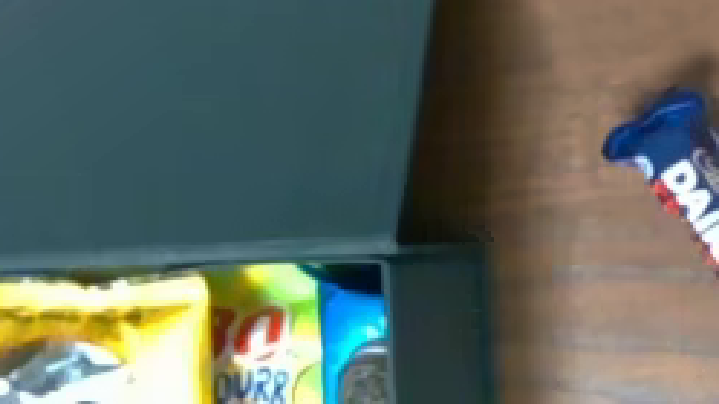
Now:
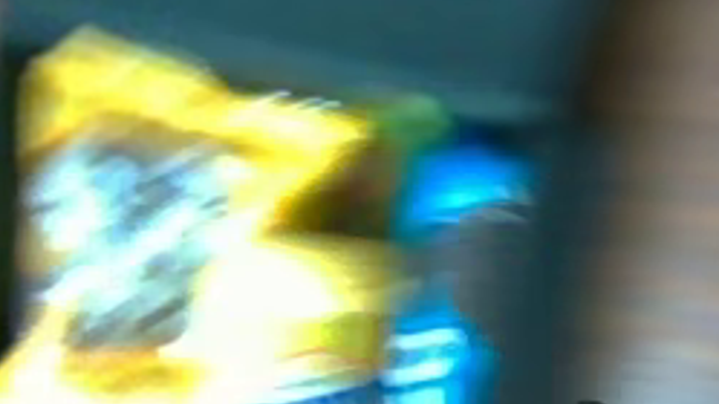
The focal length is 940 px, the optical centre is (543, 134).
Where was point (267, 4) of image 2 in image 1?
[143, 205]
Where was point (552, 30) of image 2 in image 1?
[408, 167]
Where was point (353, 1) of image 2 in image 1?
[223, 183]
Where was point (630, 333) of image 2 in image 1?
out of view
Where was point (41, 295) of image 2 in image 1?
out of view
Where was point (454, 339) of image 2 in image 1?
out of view
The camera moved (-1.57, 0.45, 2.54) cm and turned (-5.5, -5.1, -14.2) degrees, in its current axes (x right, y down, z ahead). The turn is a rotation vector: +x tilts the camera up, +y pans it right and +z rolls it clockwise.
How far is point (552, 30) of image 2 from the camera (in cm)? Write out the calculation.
In image 1: (408, 167)
Lens distortion: small
Without the rotation = (408, 167) rotated by (5.5, 5.1, 14.2) degrees = (499, 54)
Shift in x = 499 − 552 = -53 px
Pixels from centre = 499 − 543 = -44 px
Depth = (focal length × move right − pixels from centre × move ahead) / shift = (940 × (-1.57) − (-44) × 2.54) / (-53) = (-1475.8 − (-111.76)) / (-53) = -1364.04 / (-53) = 25.7 cm
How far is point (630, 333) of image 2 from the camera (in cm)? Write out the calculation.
In image 1: out of view, so can't triangulate
Depth by eye ≈ 31.0 cm
